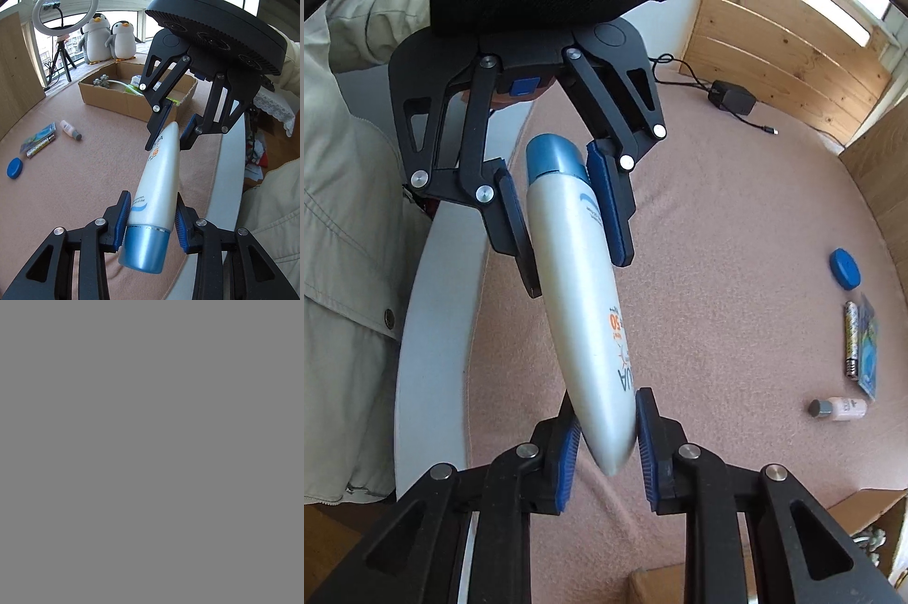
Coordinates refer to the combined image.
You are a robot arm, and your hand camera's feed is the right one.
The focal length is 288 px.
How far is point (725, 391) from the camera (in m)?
0.174
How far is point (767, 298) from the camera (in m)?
0.205
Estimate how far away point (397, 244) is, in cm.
17.9
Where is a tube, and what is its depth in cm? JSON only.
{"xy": [574, 288], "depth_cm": 8.6}
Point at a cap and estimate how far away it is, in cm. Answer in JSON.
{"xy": [553, 156], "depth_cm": 8.7}
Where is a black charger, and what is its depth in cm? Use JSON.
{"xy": [734, 101], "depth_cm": 30.3}
